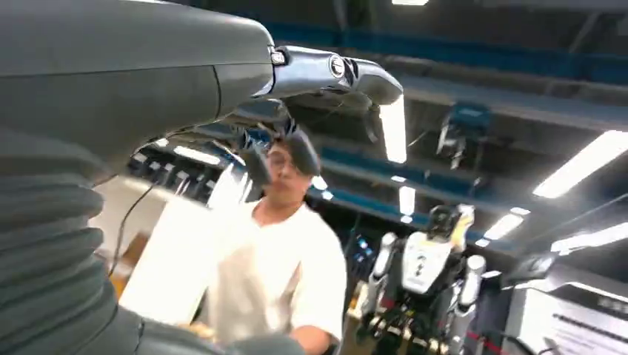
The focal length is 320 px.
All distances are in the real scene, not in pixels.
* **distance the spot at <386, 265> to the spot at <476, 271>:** 1.8 ft
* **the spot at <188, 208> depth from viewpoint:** 2.1 ft
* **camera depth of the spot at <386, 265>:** 7.0 ft
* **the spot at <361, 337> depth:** 7.0 ft
